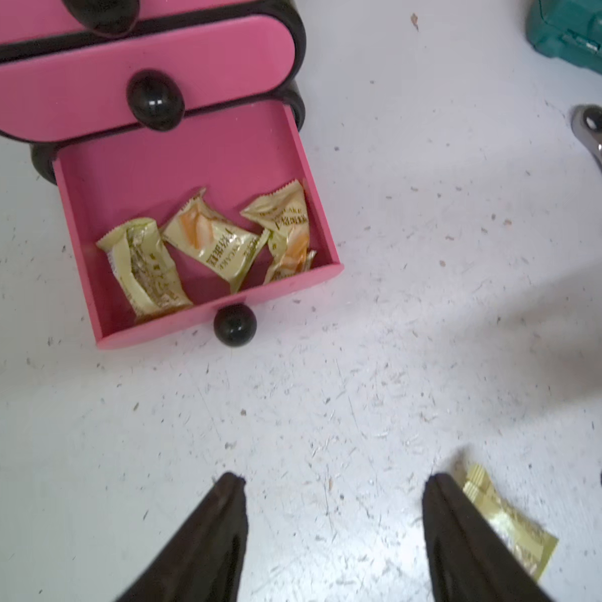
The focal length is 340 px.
> Suppose someone pokes the pale yellow cookie packet at x=142, y=262 so it slides right in the picture; does it go toward the centre or away from the centre of the frame?
1: toward the centre
2: away from the centre
1
> If the photo is flipped horizontally, on which side of the round black knob at x=235, y=320 would the pale yellow cookie packet at x=142, y=262 appear: right or left?
1: left
2: right
2
> Should the gripper head right in the camera's view if it wants to get sideways closer to the round black knob at x=235, y=320?
1: yes
2: no
2
